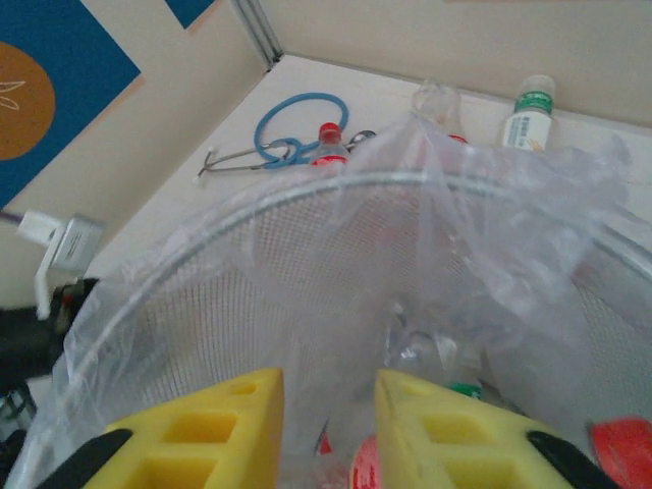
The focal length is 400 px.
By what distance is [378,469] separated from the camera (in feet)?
0.639

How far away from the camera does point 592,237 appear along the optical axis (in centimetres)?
13.1

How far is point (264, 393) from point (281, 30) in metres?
0.814

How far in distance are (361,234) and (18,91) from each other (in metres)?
0.615

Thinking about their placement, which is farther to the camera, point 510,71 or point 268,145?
point 268,145

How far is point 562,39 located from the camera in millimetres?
446

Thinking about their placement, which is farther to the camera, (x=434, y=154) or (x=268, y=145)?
(x=268, y=145)

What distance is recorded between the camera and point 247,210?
0.191 m

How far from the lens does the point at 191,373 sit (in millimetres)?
208

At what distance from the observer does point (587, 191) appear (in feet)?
0.443

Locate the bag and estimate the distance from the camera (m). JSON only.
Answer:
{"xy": [489, 223], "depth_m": 0.155}

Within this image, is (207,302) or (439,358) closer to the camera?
(207,302)

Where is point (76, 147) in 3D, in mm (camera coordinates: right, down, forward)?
(-399, -157, 640)

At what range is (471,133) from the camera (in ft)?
1.722

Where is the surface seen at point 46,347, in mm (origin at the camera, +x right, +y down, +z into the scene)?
(-199, 74, 284)

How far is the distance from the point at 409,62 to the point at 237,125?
0.309 metres

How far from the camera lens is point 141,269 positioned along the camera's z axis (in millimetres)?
190

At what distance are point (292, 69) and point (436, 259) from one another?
2.133 ft
